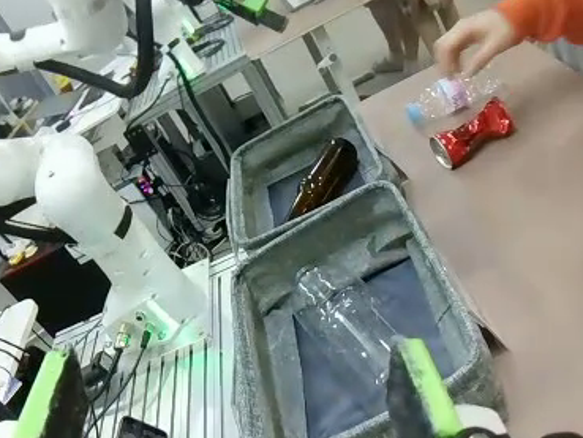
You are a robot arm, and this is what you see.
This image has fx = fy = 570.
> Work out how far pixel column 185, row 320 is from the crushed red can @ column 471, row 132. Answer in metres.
Somewhere around 0.586 metres.
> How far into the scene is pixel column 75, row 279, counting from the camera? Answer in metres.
2.080 metres, roughly.
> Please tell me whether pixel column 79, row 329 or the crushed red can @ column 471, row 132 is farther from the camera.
The farther one is pixel column 79, row 329.
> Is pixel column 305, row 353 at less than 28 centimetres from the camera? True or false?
false
